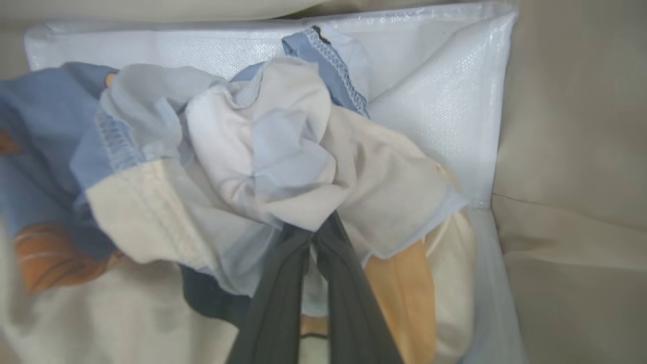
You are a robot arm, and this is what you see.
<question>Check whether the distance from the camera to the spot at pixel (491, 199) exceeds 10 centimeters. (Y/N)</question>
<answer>Y</answer>
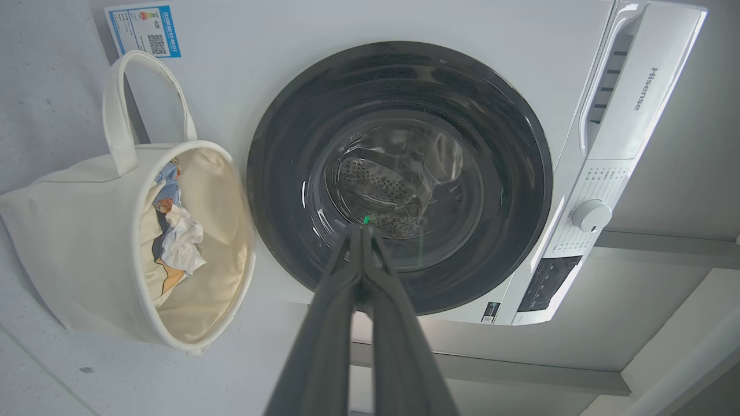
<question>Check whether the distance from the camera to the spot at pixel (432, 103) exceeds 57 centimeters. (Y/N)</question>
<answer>N</answer>
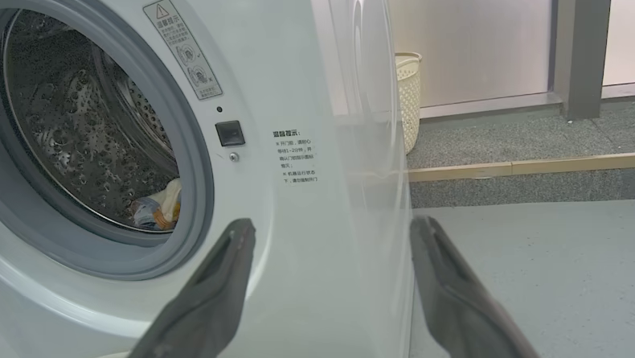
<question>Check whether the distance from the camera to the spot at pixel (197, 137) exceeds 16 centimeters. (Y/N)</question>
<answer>Y</answer>
